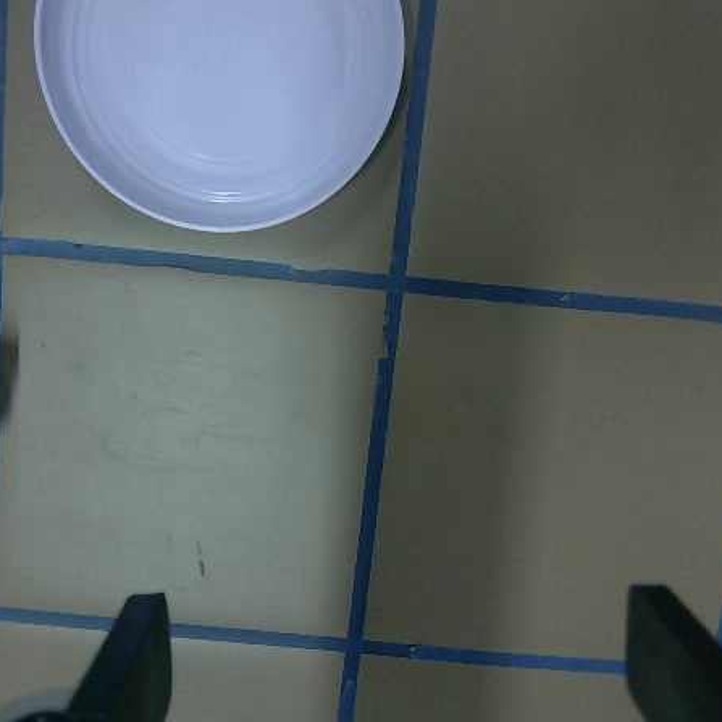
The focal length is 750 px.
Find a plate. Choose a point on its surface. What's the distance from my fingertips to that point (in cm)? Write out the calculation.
Where the fingertips would meet: at (393, 606), depth ~ 16.0 cm
Plate: at (222, 79), depth ~ 42.8 cm
Ahead = object depth - fingertip depth = 42.8 - 16.0 = 26.8 cm
Right of the fingertips ~ -7.7 cm
Down from the fingertips ~ -20.5 cm
Total distance = sqrt(ahead**2 + right**2 + down**2) = sqrt(26.8**2 + (-7.7)**2 + (-20.5)**2) = 34.6 cm
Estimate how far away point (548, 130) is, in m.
0.44
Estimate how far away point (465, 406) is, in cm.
46.5
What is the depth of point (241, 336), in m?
0.46
